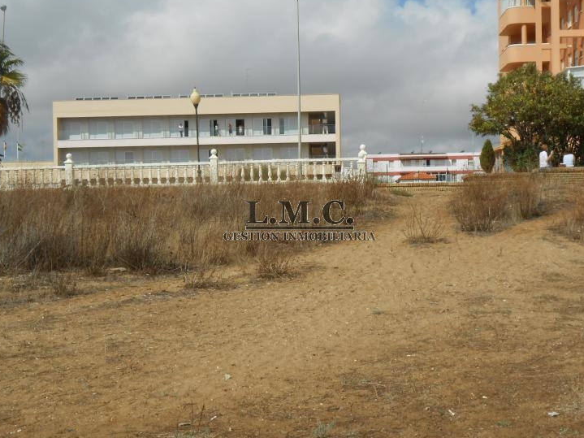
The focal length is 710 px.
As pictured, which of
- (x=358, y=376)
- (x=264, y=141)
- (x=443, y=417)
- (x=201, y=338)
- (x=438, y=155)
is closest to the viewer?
(x=443, y=417)

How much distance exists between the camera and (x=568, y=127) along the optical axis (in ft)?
86.0

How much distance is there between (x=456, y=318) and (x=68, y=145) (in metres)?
57.2

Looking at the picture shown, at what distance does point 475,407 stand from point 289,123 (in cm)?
5559

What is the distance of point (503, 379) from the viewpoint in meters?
6.07

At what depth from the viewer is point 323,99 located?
197 ft

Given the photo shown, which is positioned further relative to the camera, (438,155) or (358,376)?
(438,155)

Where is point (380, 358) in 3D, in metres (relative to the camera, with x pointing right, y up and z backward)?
(0.86, -1.36, -6.93)

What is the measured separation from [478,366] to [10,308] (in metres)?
5.88

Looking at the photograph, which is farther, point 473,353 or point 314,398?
point 473,353

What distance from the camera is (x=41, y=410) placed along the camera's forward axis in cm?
568

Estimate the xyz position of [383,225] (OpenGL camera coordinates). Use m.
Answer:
(2.09, -0.15, -16.24)

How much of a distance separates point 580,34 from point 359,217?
72.8ft

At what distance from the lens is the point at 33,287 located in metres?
10.3

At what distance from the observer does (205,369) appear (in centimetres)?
673

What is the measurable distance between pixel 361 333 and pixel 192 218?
23.9 ft

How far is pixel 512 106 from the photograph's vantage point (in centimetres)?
2555

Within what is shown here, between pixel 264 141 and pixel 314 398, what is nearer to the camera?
pixel 314 398

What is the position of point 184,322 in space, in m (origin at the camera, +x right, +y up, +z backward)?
(-1.27, -1.22, -8.47)

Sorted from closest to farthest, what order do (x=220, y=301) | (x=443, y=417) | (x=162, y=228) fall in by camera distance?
1. (x=443, y=417)
2. (x=220, y=301)
3. (x=162, y=228)

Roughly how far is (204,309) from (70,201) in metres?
7.08

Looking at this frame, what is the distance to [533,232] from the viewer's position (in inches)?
562

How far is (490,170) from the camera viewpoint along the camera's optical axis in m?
27.7
